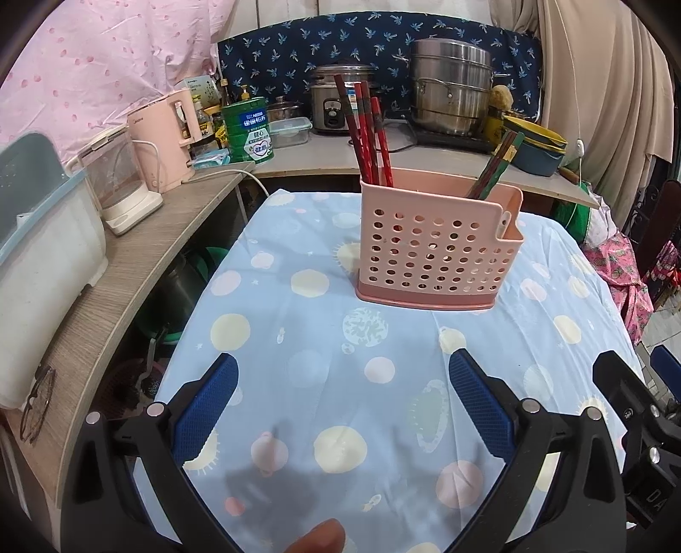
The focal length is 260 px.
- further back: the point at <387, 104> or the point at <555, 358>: the point at <387, 104>
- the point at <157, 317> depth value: 20.3 inches
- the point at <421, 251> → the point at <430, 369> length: 4.8 inches
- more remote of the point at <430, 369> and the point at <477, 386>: the point at <430, 369>
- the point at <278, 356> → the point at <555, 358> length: 13.2 inches
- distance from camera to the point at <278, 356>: 10.4 inches
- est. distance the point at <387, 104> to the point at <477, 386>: 47.1 inches
